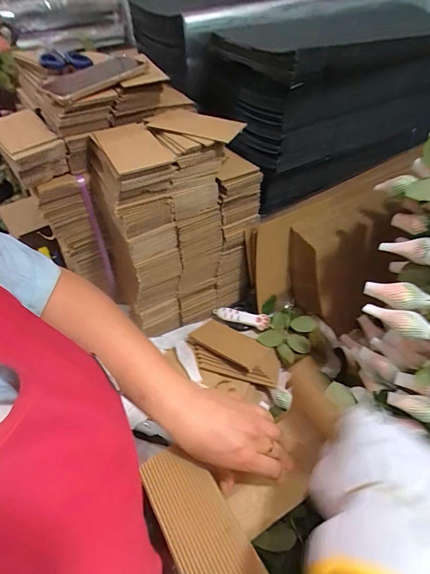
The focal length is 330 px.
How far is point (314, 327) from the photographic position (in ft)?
2.115

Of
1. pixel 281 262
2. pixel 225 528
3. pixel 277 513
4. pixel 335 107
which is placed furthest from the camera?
pixel 281 262

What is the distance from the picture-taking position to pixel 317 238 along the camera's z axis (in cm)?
63.0

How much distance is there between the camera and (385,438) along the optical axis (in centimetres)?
26.2

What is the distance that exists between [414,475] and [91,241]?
56.8 centimetres

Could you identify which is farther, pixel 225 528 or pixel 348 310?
pixel 348 310

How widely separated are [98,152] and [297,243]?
372 millimetres

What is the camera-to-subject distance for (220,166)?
51.2cm

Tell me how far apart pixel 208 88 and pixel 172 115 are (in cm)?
11.2

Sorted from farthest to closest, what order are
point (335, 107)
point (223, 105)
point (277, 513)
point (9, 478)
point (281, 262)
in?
point (281, 262), point (223, 105), point (335, 107), point (277, 513), point (9, 478)

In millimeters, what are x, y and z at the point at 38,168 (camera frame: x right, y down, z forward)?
(-275, -184, 516)

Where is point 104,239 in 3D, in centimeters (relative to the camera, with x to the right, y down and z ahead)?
(-20.6, -8.9, 61.7)

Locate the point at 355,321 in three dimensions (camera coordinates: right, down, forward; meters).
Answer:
(0.277, 0.067, 0.653)

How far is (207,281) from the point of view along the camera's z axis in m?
0.641

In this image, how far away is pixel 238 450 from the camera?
0.314 m

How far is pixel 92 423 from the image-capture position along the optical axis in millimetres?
187

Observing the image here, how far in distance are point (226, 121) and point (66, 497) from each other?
523 mm

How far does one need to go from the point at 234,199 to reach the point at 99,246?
0.267 m

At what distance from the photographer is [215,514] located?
12.00 inches

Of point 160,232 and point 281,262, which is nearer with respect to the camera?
point 160,232

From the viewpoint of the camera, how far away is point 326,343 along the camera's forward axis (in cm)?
61.3

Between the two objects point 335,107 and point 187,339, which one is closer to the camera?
point 335,107

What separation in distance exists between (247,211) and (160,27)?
1.156 feet
